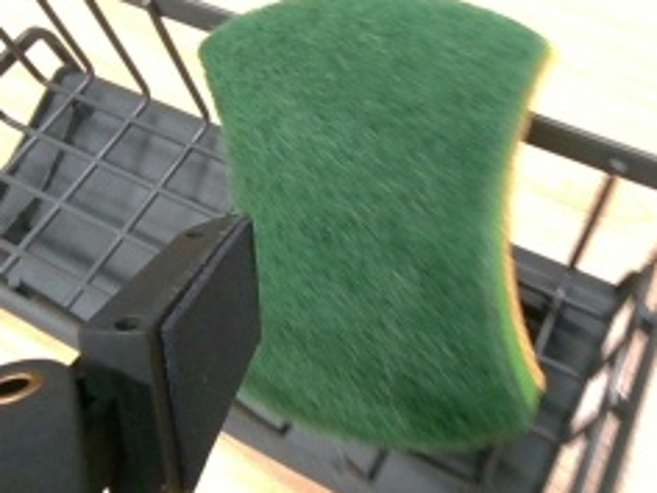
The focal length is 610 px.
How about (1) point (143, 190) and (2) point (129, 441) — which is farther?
(1) point (143, 190)

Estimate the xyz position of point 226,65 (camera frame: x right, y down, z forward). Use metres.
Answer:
(-0.022, -0.040, 0.137)

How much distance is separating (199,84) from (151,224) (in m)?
0.096

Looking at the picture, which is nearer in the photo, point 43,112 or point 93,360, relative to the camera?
point 93,360

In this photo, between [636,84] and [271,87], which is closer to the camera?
[271,87]

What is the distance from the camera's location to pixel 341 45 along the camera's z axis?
0.412 feet

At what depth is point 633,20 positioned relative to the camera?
0.273 meters

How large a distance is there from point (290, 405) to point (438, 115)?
0.074 meters

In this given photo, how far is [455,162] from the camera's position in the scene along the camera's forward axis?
0.120 meters

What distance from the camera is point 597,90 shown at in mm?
259

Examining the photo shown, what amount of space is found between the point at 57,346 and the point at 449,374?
6.72 inches

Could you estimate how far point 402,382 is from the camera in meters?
0.133

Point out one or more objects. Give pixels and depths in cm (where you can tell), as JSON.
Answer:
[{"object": "green scouring sponge", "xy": [382, 204], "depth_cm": 12.6}, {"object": "dark wire rack", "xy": [619, 157]}]

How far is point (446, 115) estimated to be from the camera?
0.394 ft

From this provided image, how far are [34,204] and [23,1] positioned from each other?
153 millimetres

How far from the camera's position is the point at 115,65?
304 millimetres

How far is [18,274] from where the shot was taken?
237 millimetres

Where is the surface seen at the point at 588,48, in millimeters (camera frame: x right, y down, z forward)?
(123, -94, 270)
